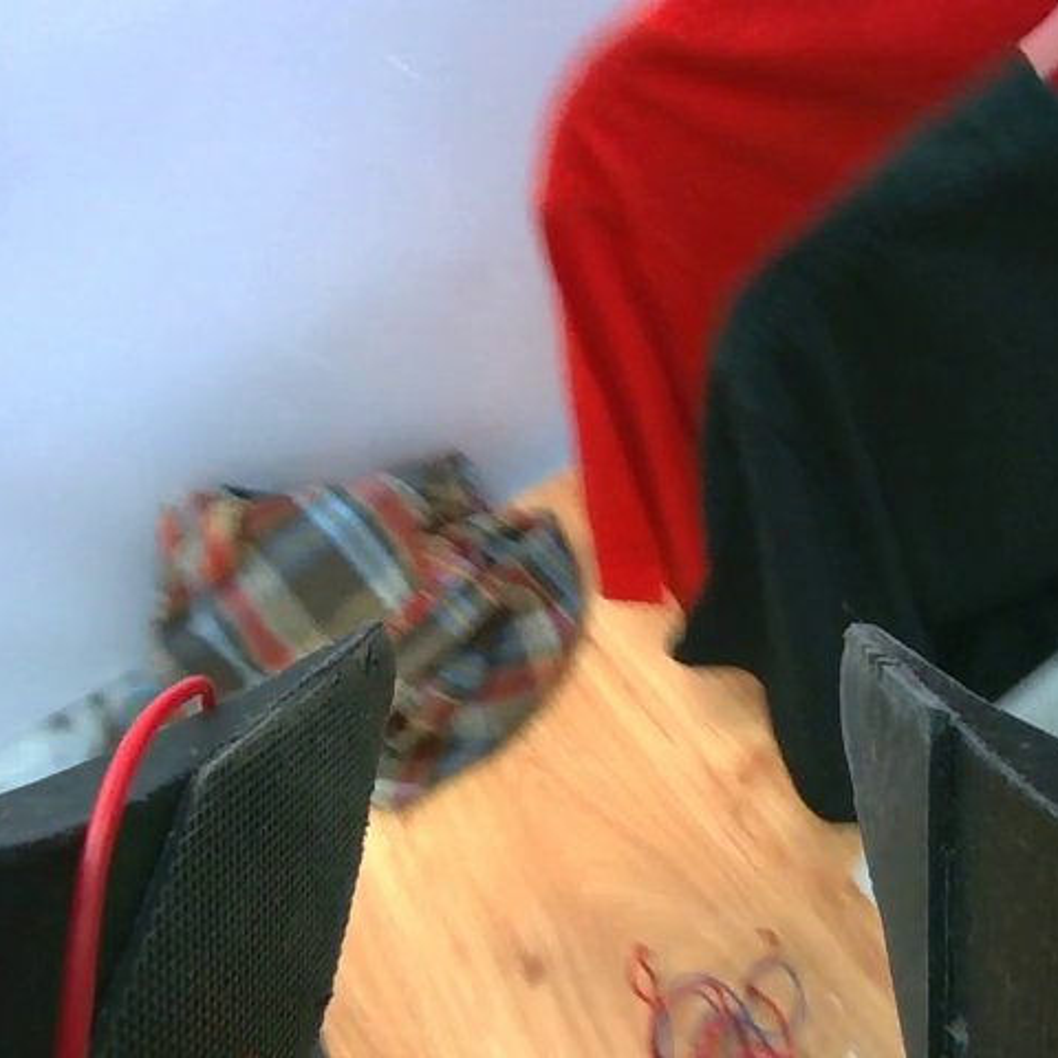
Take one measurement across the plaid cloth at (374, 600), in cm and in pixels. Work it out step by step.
Real span ≈ 25.5 cm
Edge pixels: (208, 492), (537, 706)
Apparent span = sqrt((537 - 208)^2 + (706 - 492)^2) = 392 px
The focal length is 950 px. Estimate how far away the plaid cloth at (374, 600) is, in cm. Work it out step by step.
Depth = focal length * real span / apparent span = 950 * 25.5 / 392 = 61.8 cm
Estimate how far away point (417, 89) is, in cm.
61.5
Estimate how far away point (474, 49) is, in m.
0.62
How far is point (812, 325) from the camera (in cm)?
28.8
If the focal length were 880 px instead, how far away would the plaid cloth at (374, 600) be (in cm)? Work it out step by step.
Depth = focal length * real span / apparent span = 880 * 25.5 / 392 = 57.2 cm
